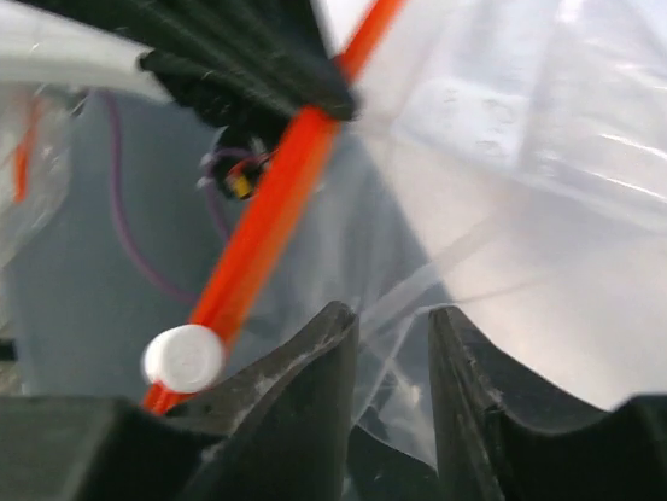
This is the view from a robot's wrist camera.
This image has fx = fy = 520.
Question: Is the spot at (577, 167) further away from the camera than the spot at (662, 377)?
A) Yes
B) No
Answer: A

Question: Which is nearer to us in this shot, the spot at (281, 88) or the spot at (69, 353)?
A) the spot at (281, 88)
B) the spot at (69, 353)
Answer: A

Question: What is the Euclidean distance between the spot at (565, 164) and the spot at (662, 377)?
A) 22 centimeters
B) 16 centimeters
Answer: B

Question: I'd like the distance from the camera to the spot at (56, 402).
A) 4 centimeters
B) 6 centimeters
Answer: A

